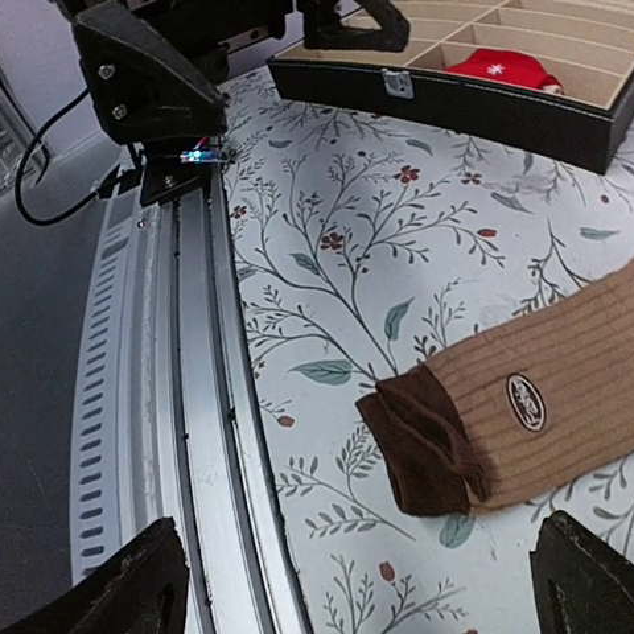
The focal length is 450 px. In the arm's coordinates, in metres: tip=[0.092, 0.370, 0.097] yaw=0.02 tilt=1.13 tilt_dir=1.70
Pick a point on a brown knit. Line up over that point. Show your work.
Brown knit: pixel (556, 392)
Going straight down, the gripper lands at: (411, 576)
Error right in the image ≈ 0.071 m
Error up in the image ≈ 0.068 m
Image right, in the arm's axes = (cos(yaw), sin(yaw)) = (cos(0.02), sin(0.02)) = (1.000, 0.020)
Image up, in the arm's axes = (-sin(yaw), cos(yaw)) = (-0.020, 1.000)
Move = error right · image right + error up · image up = 0.071 · (1.000, 0.020) + 0.068 · (-0.020, 1.000) = (0.070, 0.069) m
New position = tip + move = (0.092, 0.370) + (0.070, 0.069) = (0.162, 0.439) m
Length of the move = √(0.070² + 0.069²) = 0.098 m
Lined up to begin with (within 0.02 m)? 0.098 ≥ 0.02, so no
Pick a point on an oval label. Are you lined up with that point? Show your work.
Oval label: pixel (525, 396)
Going straight down, the gripper lands at: (411, 576)
Error right in the image ≈ 0.056 m
Error up in the image ≈ 0.068 m
Image right, in the arm's axes = (cos(yaw), sin(yaw)) = (cos(0.02), sin(0.02)) = (1.000, 0.020)
Image up, in the arm's axes = (-sin(yaw), cos(yaw)) = (-0.020, 1.000)
Move = error right · image right + error up · image up = 0.056 · (1.000, 0.020) + 0.068 · (-0.020, 1.000) = (0.055, 0.069) m
New position = tip + move = (0.092, 0.370) + (0.055, 0.069) = (0.147, 0.439) m
Length of the move = √(0.055² + 0.069²) = 0.088 m
Lined up (within 0.02 m)? 0.088 ≥ 0.02, so no
